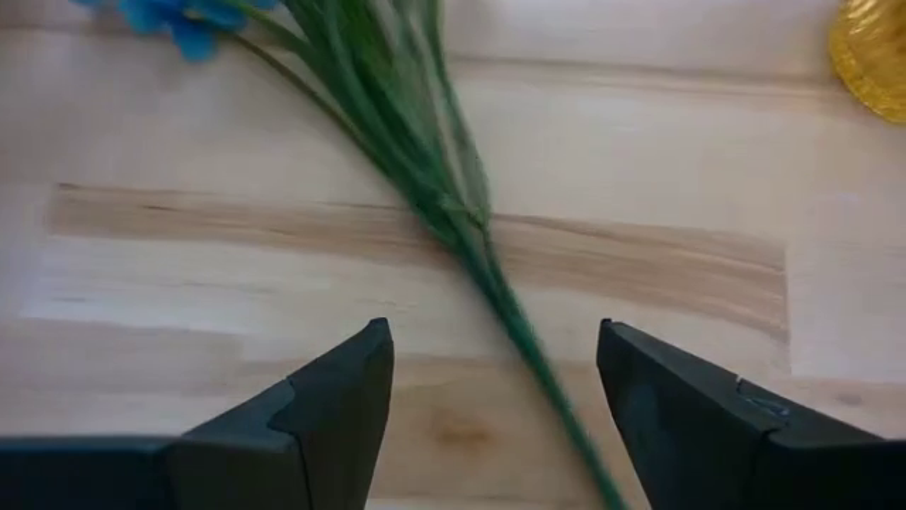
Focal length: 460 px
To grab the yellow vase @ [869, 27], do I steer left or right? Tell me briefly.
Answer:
Right!
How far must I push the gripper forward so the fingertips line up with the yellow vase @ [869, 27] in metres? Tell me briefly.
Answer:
0.061 m more.
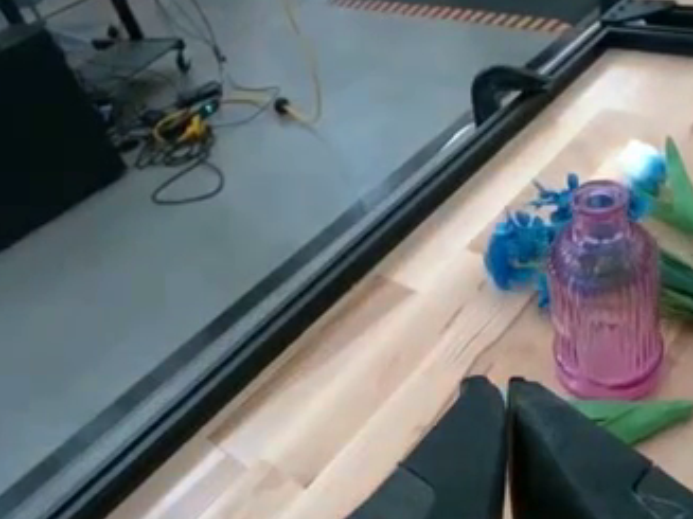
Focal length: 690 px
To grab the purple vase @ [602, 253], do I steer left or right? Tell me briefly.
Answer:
Right!
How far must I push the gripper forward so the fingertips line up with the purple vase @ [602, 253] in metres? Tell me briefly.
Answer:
0.234 m more.
